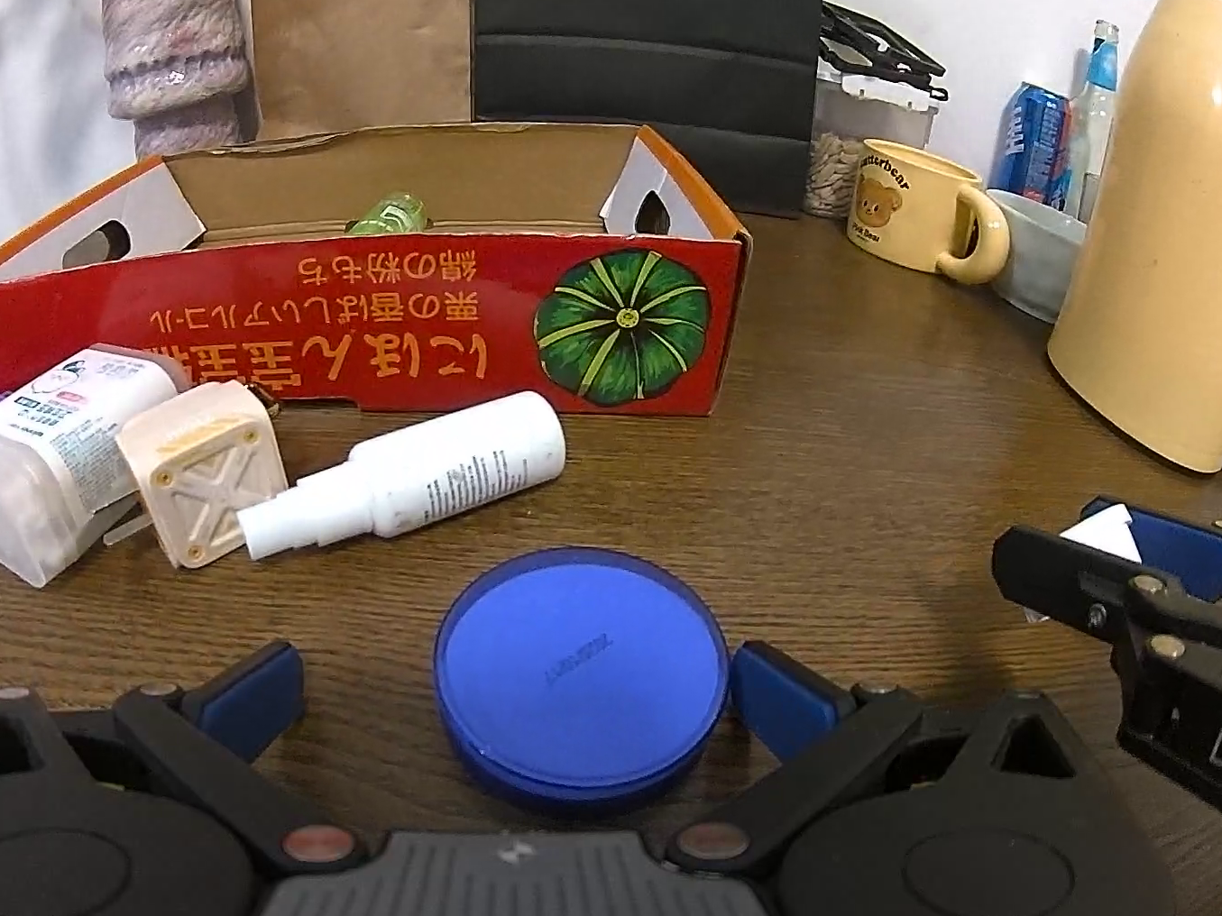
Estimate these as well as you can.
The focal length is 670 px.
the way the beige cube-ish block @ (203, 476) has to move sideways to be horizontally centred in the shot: right.
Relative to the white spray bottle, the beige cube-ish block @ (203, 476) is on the left in the image.
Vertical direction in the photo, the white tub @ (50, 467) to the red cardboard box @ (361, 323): up.
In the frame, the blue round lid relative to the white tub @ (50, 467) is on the right.
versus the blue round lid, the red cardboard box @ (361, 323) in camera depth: farther
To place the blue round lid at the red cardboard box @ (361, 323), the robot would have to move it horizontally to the left in the image.
